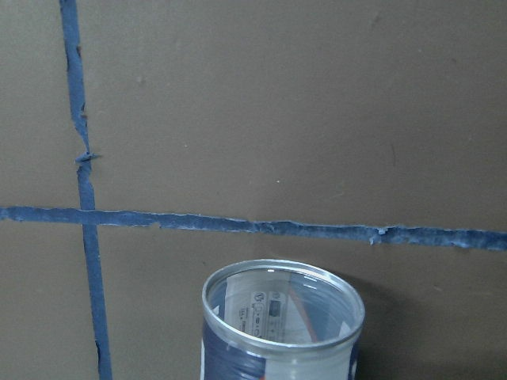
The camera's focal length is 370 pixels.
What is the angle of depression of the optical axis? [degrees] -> 74
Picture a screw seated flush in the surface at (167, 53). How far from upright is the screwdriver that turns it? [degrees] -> 0
